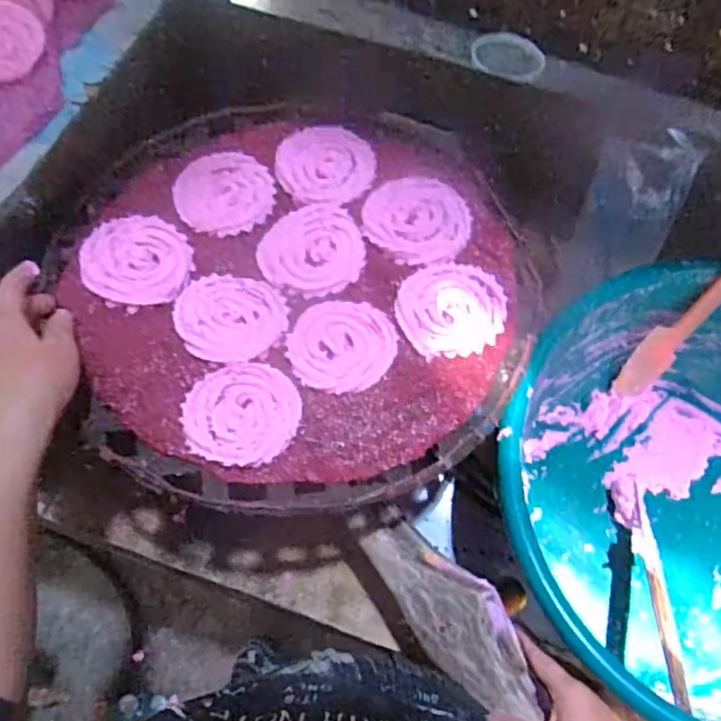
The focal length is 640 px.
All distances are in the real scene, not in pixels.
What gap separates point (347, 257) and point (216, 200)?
0.12 metres

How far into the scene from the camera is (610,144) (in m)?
0.63

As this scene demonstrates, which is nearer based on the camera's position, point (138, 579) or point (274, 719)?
point (274, 719)

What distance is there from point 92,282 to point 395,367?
242 mm

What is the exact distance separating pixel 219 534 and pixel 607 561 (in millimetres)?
388

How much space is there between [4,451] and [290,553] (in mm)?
313

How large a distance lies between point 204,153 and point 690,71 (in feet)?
1.85

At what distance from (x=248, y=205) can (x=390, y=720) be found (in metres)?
0.42

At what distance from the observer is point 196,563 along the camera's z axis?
61.0 cm

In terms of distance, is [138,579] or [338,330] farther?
[138,579]

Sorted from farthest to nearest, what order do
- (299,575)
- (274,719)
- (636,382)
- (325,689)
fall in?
1. (636,382)
2. (299,575)
3. (325,689)
4. (274,719)

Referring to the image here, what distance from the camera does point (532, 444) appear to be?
642 millimetres

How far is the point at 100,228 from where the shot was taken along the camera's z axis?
21.61 inches

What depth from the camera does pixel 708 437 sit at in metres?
0.66

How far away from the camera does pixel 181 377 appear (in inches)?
19.03

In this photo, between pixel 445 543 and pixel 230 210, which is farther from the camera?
pixel 445 543

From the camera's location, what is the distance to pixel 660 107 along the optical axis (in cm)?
81.1

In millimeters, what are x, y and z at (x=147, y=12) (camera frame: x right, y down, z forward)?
(-187, -301, 645)

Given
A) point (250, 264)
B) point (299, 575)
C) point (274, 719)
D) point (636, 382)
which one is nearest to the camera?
point (274, 719)

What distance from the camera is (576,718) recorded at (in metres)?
0.41

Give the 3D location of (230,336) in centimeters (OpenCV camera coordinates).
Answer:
(-9.7, -1.3, 50.1)

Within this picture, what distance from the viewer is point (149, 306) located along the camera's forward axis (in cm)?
51.5

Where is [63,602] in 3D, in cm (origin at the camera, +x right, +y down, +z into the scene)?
(-61.4, 51.1, 130.0)
